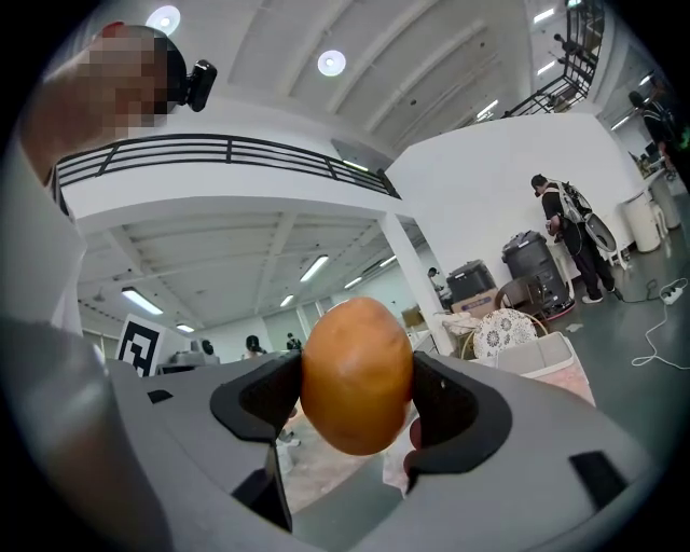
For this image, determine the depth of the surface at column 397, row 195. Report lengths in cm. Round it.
321 cm.
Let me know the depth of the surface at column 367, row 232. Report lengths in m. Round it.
3.27 m.
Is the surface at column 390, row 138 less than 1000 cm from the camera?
Yes.
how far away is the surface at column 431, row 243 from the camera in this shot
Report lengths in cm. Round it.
273 cm.
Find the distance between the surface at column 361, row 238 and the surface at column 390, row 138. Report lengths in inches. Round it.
172 in.
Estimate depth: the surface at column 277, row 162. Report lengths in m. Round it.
1.74 m.
